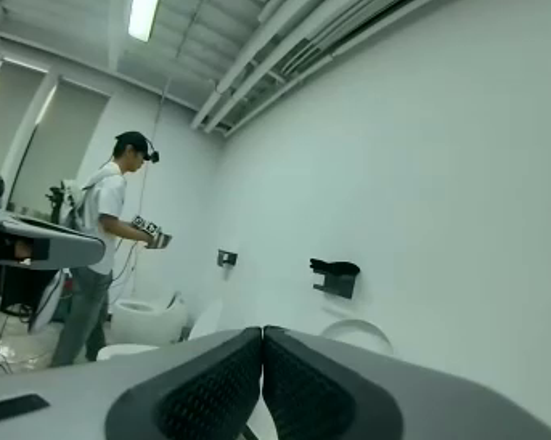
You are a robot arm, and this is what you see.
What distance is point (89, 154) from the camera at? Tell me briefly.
The camera is 7 feet from point (89, 154).

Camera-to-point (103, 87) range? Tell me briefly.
It's 8 feet away.

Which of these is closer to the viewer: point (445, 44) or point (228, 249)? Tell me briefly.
Point (445, 44) is in front.

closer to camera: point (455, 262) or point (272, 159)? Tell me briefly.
Point (455, 262) is the nearer one.

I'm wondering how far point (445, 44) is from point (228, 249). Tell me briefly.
Close to 7 feet.

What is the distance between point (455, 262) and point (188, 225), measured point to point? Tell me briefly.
About 9 feet, straight-line.

